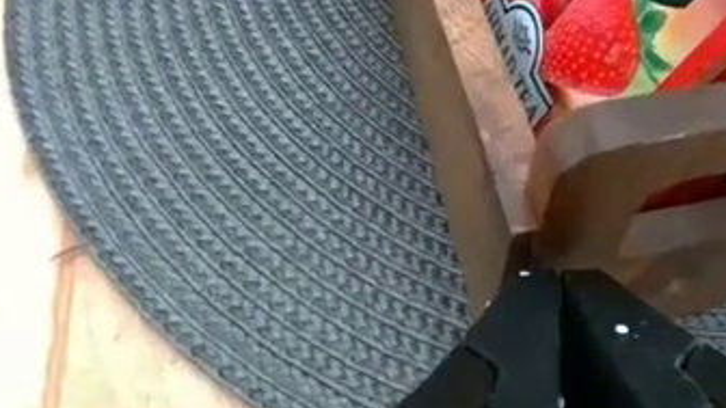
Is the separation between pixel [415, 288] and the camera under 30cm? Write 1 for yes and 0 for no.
1
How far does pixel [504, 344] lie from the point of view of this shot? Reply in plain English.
The depth is 8cm.
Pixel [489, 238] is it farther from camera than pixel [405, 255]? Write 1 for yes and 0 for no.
0
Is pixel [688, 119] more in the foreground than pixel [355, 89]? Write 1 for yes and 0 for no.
1
